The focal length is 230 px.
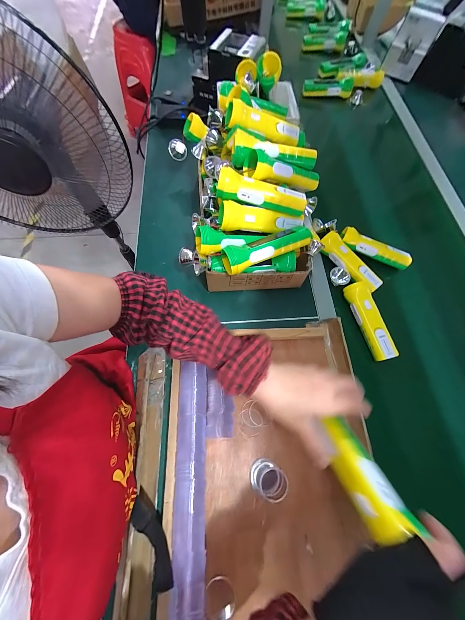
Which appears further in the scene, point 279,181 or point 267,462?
point 279,181

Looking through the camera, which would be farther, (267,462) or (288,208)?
(288,208)

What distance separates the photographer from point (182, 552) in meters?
0.303

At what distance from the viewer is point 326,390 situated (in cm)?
28.4

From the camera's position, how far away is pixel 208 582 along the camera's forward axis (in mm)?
317

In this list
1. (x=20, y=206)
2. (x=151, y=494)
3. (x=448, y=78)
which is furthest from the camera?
(x=448, y=78)

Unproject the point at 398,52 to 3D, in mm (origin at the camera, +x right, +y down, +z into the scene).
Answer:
(580, -897, 807)

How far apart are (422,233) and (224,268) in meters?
1.178

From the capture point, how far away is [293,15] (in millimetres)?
1069

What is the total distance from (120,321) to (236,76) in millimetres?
619

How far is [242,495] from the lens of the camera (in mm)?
364

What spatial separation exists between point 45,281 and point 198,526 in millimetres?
368

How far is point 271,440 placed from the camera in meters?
0.392

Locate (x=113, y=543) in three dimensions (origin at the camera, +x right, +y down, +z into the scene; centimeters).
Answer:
(-11.7, 22.8, 21.9)

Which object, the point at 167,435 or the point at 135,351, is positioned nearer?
the point at 167,435

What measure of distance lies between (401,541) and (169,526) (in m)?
0.300

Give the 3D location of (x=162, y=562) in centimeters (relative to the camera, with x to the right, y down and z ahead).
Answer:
(-9.5, 34.5, 30.5)

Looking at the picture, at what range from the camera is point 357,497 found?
0.253m

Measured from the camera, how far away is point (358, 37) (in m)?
0.917

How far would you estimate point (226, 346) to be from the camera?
289mm

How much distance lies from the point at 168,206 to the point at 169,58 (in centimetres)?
79.9

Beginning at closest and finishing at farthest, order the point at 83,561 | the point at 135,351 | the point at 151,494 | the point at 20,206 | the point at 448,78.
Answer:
the point at 83,561 → the point at 151,494 → the point at 135,351 → the point at 20,206 → the point at 448,78

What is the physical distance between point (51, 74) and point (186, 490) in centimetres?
75.2
